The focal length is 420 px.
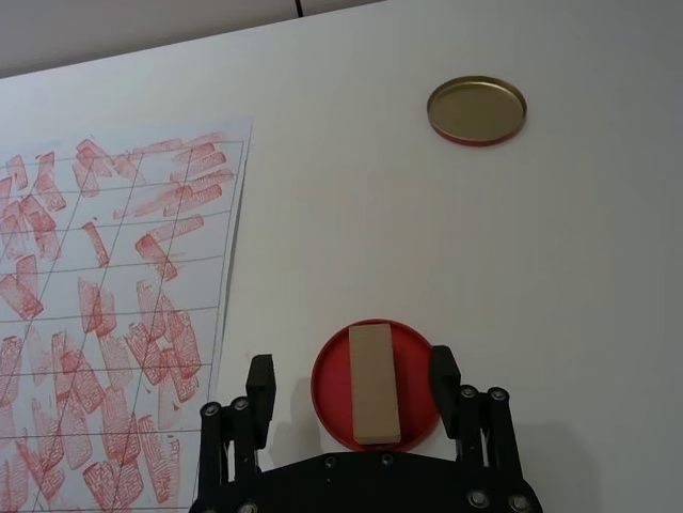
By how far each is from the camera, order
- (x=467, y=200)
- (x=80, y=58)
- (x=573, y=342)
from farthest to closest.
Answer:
(x=80, y=58) > (x=467, y=200) > (x=573, y=342)

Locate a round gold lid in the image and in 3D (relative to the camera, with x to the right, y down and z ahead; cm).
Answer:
[476, 108], at (9.5, -10.3, 29.0)

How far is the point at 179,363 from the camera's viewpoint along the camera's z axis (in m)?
0.22

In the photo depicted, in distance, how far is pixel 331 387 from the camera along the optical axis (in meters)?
0.20

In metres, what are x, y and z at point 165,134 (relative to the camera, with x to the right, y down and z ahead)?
(-0.132, -0.093, 0.319)

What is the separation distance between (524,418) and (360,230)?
131 mm

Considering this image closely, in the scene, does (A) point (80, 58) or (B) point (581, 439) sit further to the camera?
(A) point (80, 58)

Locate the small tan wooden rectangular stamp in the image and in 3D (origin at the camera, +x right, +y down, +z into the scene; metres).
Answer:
[375,383], at (0.015, 0.052, 0.173)

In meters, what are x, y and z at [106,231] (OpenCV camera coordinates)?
(-0.155, -0.017, 0.277)

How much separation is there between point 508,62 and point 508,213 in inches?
5.54

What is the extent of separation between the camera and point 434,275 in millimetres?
232

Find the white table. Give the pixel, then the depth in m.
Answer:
[555, 267], 0.226 m

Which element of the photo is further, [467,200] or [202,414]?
[467,200]

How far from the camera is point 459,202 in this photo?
10.05 inches

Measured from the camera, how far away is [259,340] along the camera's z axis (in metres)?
0.23

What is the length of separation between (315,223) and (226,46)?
0.710 ft

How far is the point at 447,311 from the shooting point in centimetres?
22.1

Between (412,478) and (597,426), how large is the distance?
4.83 inches

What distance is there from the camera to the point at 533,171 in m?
0.26

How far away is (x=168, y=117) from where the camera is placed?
1.080 feet
